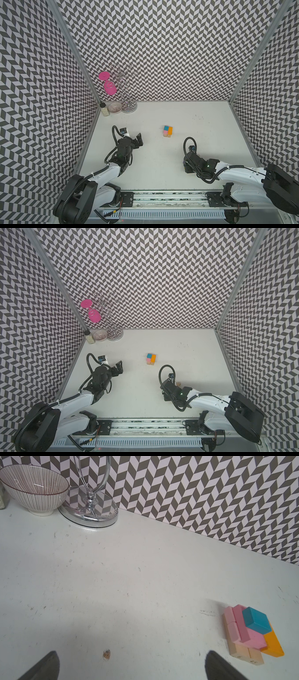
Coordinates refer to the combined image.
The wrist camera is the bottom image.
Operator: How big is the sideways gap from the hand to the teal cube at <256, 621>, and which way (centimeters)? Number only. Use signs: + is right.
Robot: 19.7
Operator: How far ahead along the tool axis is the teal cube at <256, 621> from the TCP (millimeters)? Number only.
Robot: 109
